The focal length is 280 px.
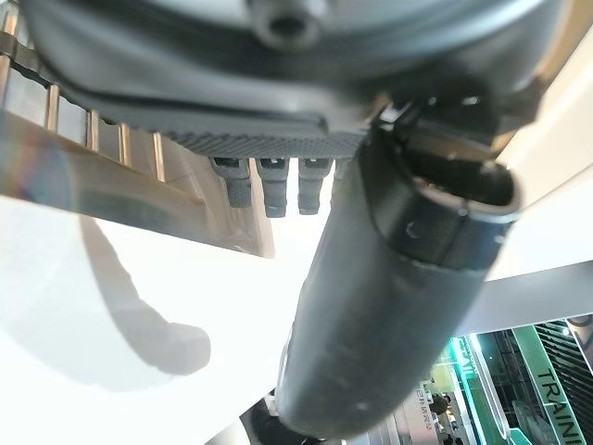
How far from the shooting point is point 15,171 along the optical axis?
0.09m

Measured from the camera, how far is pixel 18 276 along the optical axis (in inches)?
3.13

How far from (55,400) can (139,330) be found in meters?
0.03

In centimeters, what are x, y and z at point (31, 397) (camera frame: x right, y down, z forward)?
(-7.8, 4.5, 7.8)

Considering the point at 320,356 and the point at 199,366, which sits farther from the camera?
the point at 199,366

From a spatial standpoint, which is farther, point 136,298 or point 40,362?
point 136,298

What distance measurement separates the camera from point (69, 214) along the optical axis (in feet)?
0.31

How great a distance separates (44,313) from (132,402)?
48 mm

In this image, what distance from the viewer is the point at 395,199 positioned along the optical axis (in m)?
0.05

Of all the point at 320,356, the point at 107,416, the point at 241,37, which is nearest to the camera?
the point at 241,37

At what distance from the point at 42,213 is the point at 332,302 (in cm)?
9.5

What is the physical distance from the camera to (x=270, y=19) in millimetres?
41

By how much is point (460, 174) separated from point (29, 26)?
0.252 feet

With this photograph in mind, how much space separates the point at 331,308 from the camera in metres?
0.06

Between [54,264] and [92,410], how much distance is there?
5.0 centimetres

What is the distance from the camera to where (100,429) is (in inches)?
3.73

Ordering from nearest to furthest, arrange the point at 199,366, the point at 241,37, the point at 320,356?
1. the point at 241,37
2. the point at 320,356
3. the point at 199,366

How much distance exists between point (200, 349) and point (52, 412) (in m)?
0.07

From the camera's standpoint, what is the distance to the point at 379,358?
0.06 m

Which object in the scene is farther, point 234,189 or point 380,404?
point 234,189

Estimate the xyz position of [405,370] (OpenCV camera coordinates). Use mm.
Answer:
(21, 30, 62)

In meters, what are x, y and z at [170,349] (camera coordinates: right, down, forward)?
(-0.062, 0.052, 0.127)

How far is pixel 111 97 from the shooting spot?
0.172 ft
